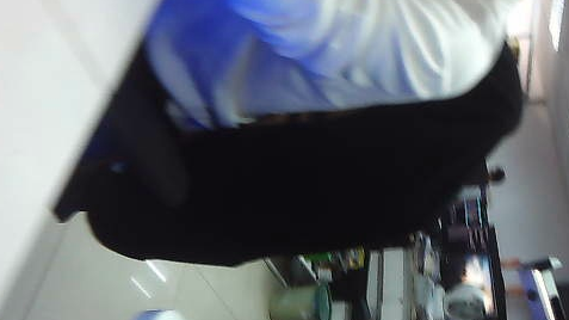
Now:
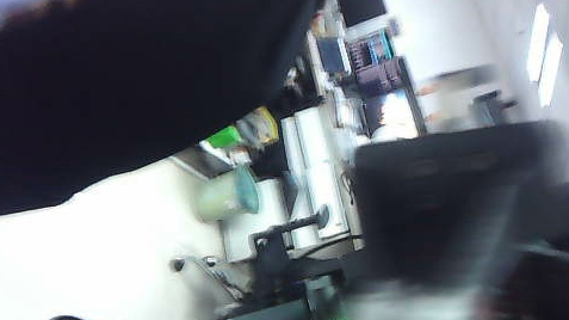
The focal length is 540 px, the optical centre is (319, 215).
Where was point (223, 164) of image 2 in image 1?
[306, 274]
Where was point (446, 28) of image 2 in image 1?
[536, 212]
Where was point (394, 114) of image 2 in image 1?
[475, 275]
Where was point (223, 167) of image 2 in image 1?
[304, 277]
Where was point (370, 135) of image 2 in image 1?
[447, 288]
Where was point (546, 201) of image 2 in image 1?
moved
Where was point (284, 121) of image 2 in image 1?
[371, 252]
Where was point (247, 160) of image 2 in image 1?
[329, 278]
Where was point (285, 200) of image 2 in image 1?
out of view
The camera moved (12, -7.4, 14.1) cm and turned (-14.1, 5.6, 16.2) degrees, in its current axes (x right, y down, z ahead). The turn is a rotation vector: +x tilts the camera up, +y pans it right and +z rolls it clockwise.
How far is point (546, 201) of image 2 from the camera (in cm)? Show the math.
Same point in image 1: it moved, so can't triangulate
Estimated depth: about 14.4 cm
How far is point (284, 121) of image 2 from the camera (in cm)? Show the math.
Same point in image 1: (371, 252)
Lens distortion: small
With the camera's turn undone = (371, 252) rotated by (14.1, -5.6, -16.2) degrees = (308, 111)
Shift in x = 308 - 284 = 24 px
Pixels from centre = 308 - 319 = -11 px
Depth = (focal length * move right - pixels from centre * move ahead) / shift = (540 * 12 - (-11) * 14.1) / 24 = (6480 - (-155.1)) / 24 = 6635.1 / 24 = 276.5 cm
